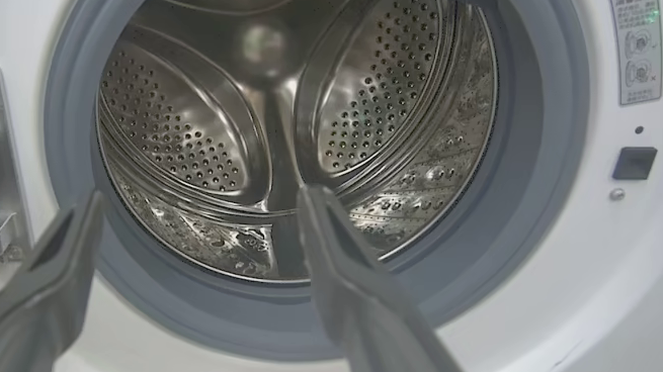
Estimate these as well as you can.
Q1. Range to the spot at pixel (206,22) (m)? Roughly is fine.
A1. That's 0.63 m.

Q2. Is it the case that the spot at pixel (200,163) is closer to the camera than the spot at pixel (442,304)? Yes or no?
A2. no

Q3. How far away does the spot at pixel (535,128) sit from the point where this was shot (m)? Roughly is fine.
A3. Approximately 0.36 m.

Q4. What's the range from the camera to the spot at pixel (240,146) (m)? Roughly is fine.
A4. It's 0.73 m away.

